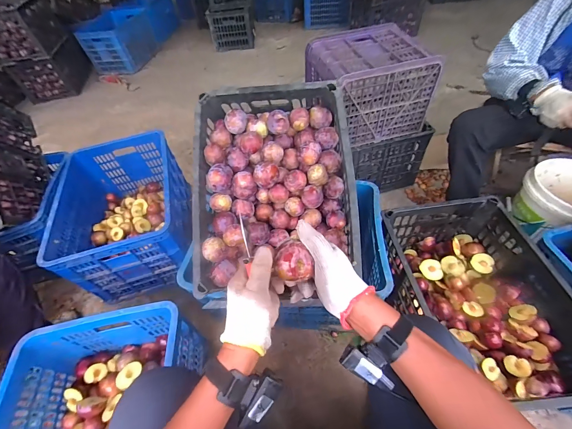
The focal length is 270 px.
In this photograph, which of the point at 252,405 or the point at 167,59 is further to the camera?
the point at 167,59

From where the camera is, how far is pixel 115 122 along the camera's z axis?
1736 millimetres

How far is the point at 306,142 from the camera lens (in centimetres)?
63.7

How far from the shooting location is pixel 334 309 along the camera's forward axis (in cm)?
37.0

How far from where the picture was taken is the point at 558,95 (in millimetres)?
713

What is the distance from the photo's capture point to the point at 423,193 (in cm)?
116.8

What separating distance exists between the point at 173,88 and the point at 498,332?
221.8 cm

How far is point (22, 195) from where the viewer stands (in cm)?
90.5

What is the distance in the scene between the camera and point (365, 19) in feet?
6.636

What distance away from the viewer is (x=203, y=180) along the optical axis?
0.634m

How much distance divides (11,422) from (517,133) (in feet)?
4.916

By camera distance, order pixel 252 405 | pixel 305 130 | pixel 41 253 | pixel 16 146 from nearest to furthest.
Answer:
pixel 252 405 < pixel 305 130 < pixel 41 253 < pixel 16 146

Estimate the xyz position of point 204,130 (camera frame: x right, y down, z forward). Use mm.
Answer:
(-203, -210, 673)

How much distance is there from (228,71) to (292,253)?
2.026 m

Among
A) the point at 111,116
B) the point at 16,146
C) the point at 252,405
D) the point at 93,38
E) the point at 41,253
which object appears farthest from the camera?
the point at 93,38

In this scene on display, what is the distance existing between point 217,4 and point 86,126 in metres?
1.369

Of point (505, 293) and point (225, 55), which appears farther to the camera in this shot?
point (225, 55)

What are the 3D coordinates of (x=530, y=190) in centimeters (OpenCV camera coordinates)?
(76.6, -7.4, 84.4)

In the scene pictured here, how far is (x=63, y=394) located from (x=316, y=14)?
2909 millimetres

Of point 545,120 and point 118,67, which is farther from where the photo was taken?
point 118,67

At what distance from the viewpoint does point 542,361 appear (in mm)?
611

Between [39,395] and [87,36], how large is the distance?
2.511 meters

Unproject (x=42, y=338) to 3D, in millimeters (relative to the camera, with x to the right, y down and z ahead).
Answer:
(-564, 288, 625)
